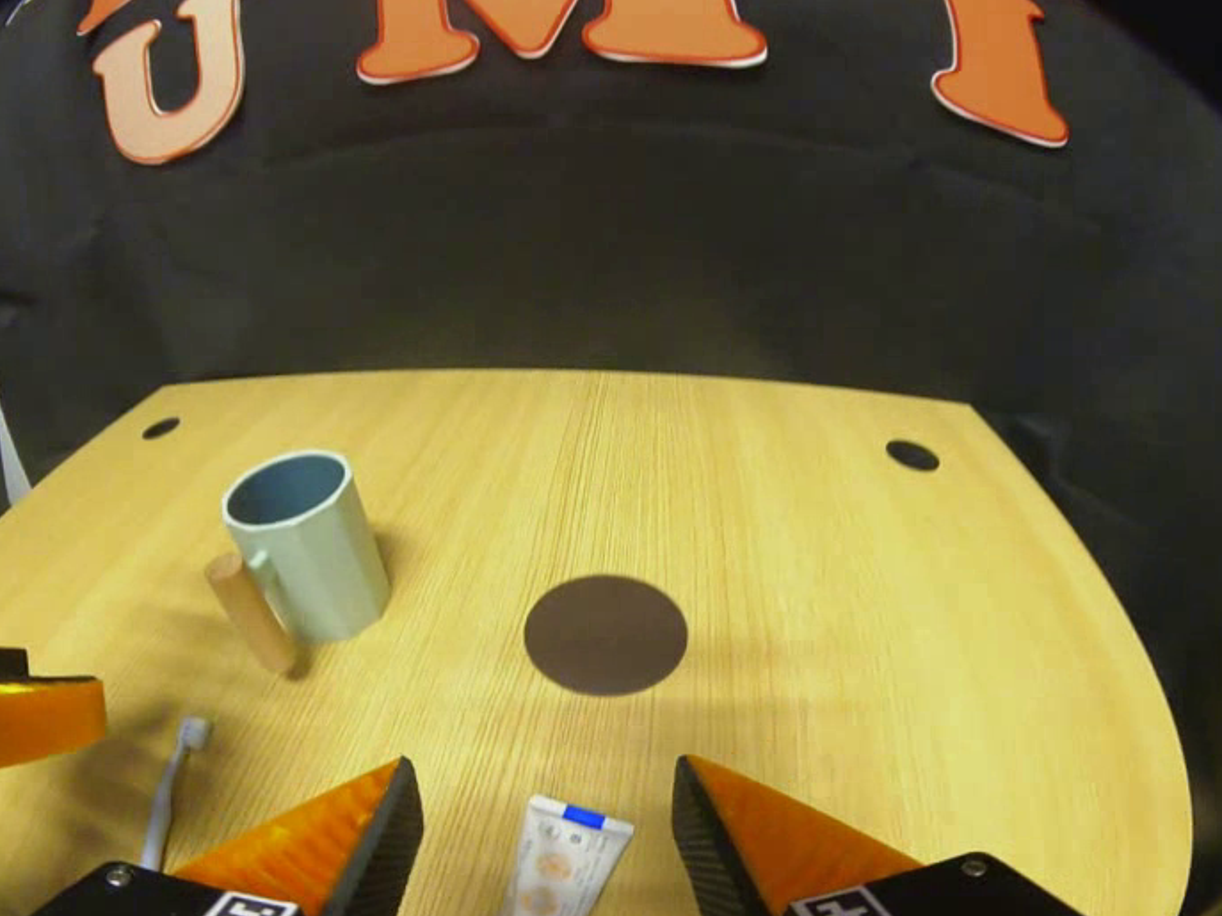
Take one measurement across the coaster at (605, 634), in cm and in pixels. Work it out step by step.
True size ≈ 9.3 cm
Edge pixels: (523, 635), (687, 635)
Size in pixels = 687 - 523 = 164 px
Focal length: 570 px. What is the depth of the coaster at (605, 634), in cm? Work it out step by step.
Depth = focal length * true size / size in pixels = 570 * 9.3 / 164 = 32.3 cm
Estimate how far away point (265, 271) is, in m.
0.56
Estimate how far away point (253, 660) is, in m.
0.31
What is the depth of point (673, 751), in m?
0.25
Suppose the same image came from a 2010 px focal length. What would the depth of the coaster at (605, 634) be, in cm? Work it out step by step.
Depth = focal length * true size / size in pixels = 2010 * 9.3 / 164 = 114.0 cm
